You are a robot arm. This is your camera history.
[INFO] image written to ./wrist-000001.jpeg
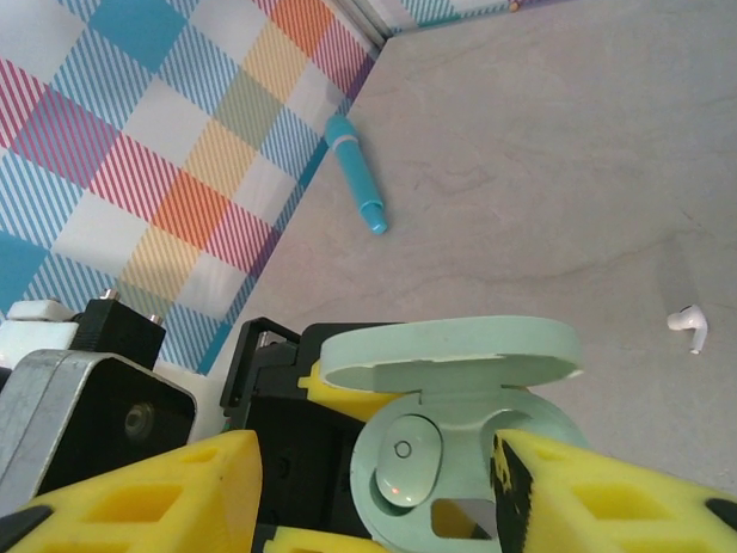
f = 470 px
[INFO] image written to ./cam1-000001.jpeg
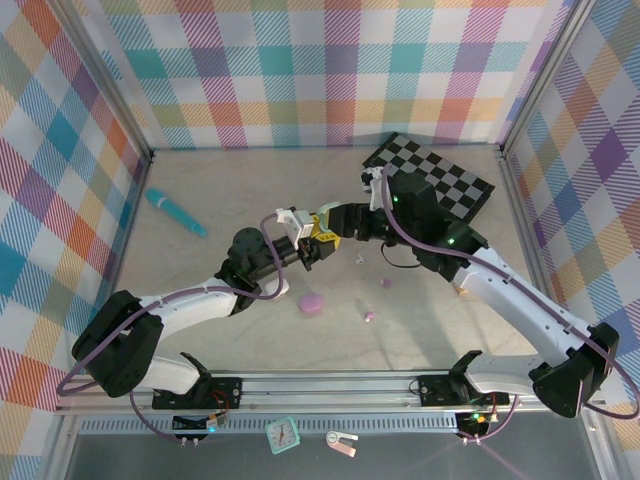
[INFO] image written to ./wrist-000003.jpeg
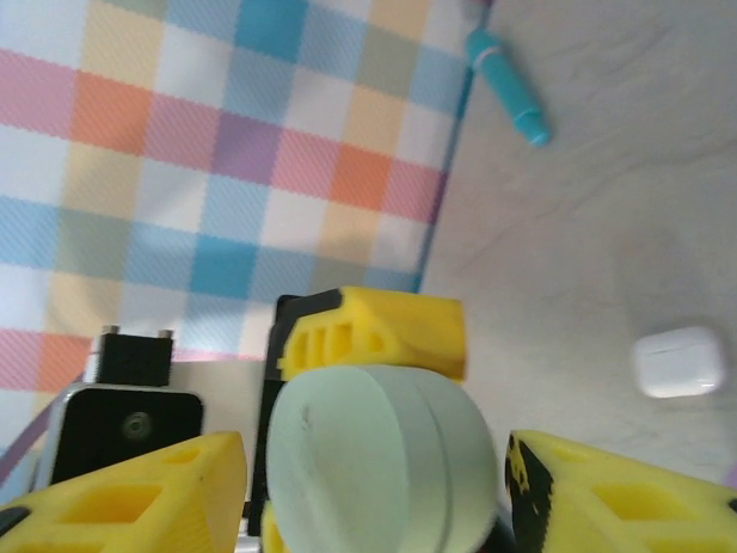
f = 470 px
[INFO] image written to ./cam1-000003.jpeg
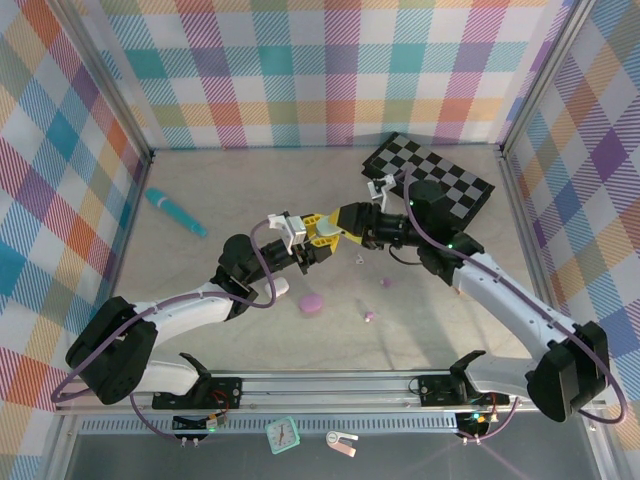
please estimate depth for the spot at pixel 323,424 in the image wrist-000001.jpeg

16.7 centimeters

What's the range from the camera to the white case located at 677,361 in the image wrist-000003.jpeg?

31.4 centimeters

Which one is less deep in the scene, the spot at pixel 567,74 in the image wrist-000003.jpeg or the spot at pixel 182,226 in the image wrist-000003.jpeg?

The spot at pixel 567,74 in the image wrist-000003.jpeg

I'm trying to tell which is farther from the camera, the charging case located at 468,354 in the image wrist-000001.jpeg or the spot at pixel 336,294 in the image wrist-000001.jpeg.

The spot at pixel 336,294 in the image wrist-000001.jpeg

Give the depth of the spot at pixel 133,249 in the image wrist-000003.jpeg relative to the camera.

64.6 centimeters

